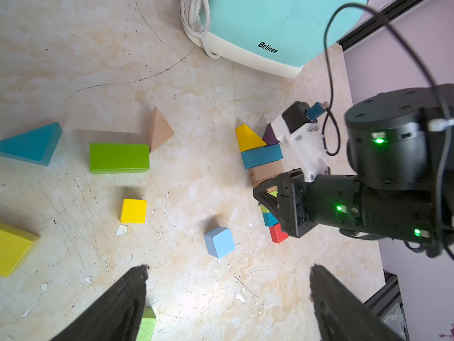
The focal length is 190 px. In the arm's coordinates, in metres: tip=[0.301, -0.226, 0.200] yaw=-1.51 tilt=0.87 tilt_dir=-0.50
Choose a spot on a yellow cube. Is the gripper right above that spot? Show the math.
Yellow cube: at (132, 210)
Where the gripper would land: (147, 240)
Error right in the image ≈ -0.024 m
Error up in the image ≈ 0.034 m
Image right, in the arm's axes = (cos(yaw), sin(yaw)) = (cos(-1.51), sin(-1.51)) = (0.061, -0.998)
Image up, in the arm's axes = (-sin(yaw), cos(yaw)) = (0.998, 0.061)
Move = error right · image right + error up · image up = -0.024 · (0.061, -0.998) + 0.034 · (0.998, 0.061) = (0.032, 0.026) m
New position = tip + move = (0.301, -0.226) + (0.032, 0.026) = (0.333, -0.200) m
Length of the move = √(0.032² + 0.026²) = 0.041 m
Lined up (within 0.02 m)? 0.041 ≥ 0.02, so no
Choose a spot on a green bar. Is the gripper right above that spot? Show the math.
Green bar: at (119, 156)
Where the gripper would land: (147, 240)
Error right in the image ≈ -0.044 m
Error up in the image ≈ 0.089 m
Image right, in the arm's axes = (cos(yaw), sin(yaw)) = (cos(-1.51), sin(-1.51)) = (0.061, -0.998)
Image up, in the arm's axes = (-sin(yaw), cos(yaw)) = (0.998, 0.061)
Move = error right · image right + error up · image up = -0.044 · (0.061, -0.998) + 0.089 · (0.998, 0.061) = (0.086, 0.049) m
New position = tip + move = (0.301, -0.226) + (0.086, 0.049) = (0.387, -0.177) m
Length of the move = √(0.086² + 0.049²) = 0.099 m
Lined up (within 0.02 m)? 0.099 ≥ 0.02, so no
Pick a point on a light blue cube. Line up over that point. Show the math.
Light blue cube: at (219, 241)
Where the gripper would land: (147, 240)
Error right in the image ≈ 0.089 m
Error up in the image ≈ -0.004 m
Image right, in the arm's axes = (cos(yaw), sin(yaw)) = (cos(-1.51), sin(-1.51)) = (0.061, -0.998)
Image up, in the arm's axes = (-sin(yaw), cos(yaw)) = (0.998, 0.061)
Move = error right · image right + error up · image up = 0.089 · (0.061, -0.998) + (-0.004) · (0.998, 0.061) = (0.001, -0.089) m
New position = tip + move = (0.301, -0.226) + (0.001, -0.089) = (0.302, -0.315) m
Length of the move = √(0.001² + (-0.089)²) = 0.089 m
Lined up to begin with (within 0.02 m)? 0.089 ≥ 0.02, so no
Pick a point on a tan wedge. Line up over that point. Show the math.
Tan wedge: at (159, 130)
Where the gripper would land: (147, 240)
Error right in the image ≈ -0.003 m
Error up in the image ≈ 0.127 m
Image right, in the arm's axes = (cos(yaw), sin(yaw)) = (cos(-1.51), sin(-1.51)) = (0.061, -0.998)
Image up, in the arm's axes = (-sin(yaw), cos(yaw)) = (0.998, 0.061)
Move = error right · image right + error up · image up = -0.003 · (0.061, -0.998) + 0.127 · (0.998, 0.061) = (0.127, 0.011) m
New position = tip + move = (0.301, -0.226) + (0.127, 0.011) = (0.428, -0.215) m
Length of the move = √(0.127² + 0.011²) = 0.127 m
Lined up to begin with (within 0.02 m)? 0.127 ≥ 0.02, so no
